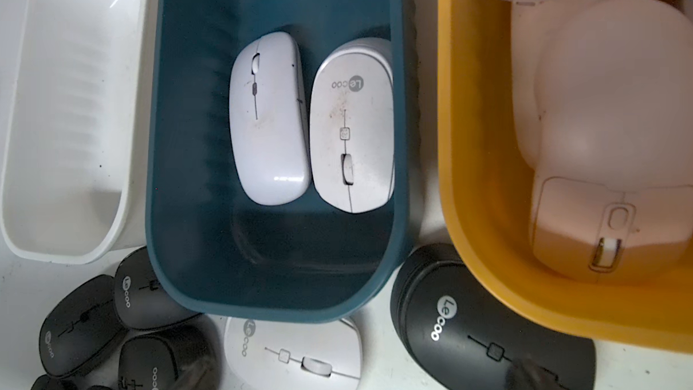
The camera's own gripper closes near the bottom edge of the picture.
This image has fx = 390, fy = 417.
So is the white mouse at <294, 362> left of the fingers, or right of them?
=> Left
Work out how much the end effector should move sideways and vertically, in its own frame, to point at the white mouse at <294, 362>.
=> Left 4.0 cm, down 10.6 cm
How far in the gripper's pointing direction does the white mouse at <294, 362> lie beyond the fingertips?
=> 8.5 cm
